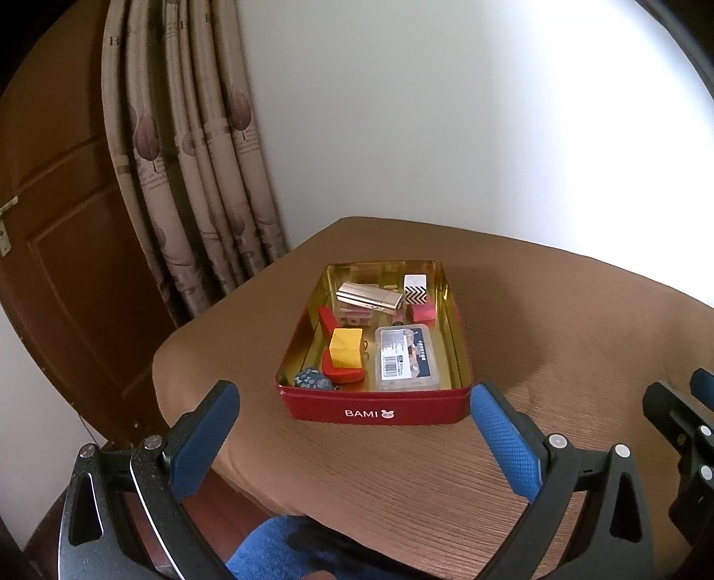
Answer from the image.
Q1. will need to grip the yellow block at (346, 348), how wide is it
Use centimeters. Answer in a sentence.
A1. The yellow block at (346, 348) is approximately 3.4 cm in width.

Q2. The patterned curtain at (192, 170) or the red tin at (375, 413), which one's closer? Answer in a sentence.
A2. Checking the red tin at (375, 413) against the patterned curtain at (192, 170), the one with less depth is the red tin.

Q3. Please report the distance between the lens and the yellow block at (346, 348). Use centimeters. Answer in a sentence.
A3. The z-distance from the camera to the yellow block at (346, 348) is 29.0 cm.

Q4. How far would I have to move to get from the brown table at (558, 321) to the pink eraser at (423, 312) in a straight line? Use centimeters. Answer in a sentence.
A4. A string stretched from the brown table at (558, 321) to the pink eraser at (423, 312) would measure 22.6 cm.

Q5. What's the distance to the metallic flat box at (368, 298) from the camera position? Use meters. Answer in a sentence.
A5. The depth of the metallic flat box at (368, 298) is 0.370 m.

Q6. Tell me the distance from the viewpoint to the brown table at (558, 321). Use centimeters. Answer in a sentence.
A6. The brown table at (558, 321) lies at roughly 34.6 cm from the camera.

